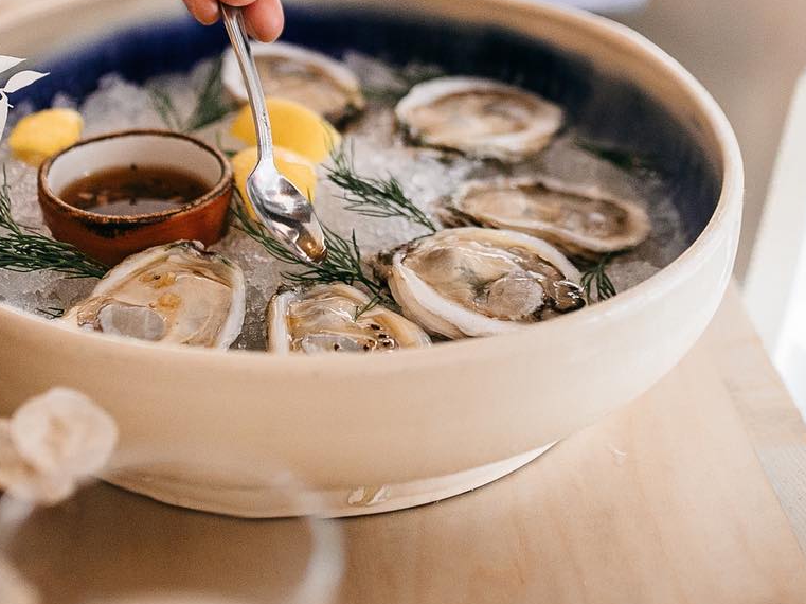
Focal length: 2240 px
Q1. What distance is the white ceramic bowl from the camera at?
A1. From the lens, the white ceramic bowl is about 72.3 cm away.

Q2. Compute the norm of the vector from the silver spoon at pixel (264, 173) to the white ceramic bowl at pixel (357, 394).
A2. The real-world distance between the silver spoon at pixel (264, 173) and the white ceramic bowl at pixel (357, 394) is approximately 16.8 cm.

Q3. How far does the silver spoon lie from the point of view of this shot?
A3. The depth of the silver spoon is 87.3 cm.

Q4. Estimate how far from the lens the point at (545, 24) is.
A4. The estimated depth of the point at (545, 24) from the camera is 98.7 cm.

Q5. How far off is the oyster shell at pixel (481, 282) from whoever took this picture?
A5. Looking through the camera, the oyster shell at pixel (481, 282) is about 81.4 cm away.

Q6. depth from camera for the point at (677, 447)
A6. Seen from the camera, the point at (677, 447) lies at a depth of 84.4 cm.

